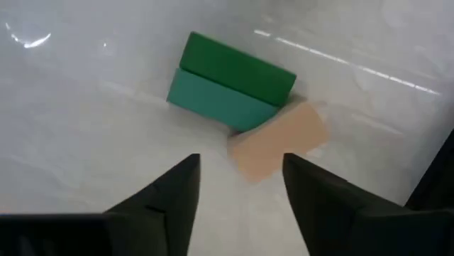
forward gap from the jaw tips along the gripper's axis to the tan block at column 294, row 132 ... 4.5 centimetres.
the green block at column 211, row 60 up/down from approach axis (gripper frame) ... 4.2 centimetres up.
lateral correction for the tan block at column 294, row 132 ... Right.
the green block at column 211, row 60 offset from gripper (L/R) ... 2.0 centimetres left.
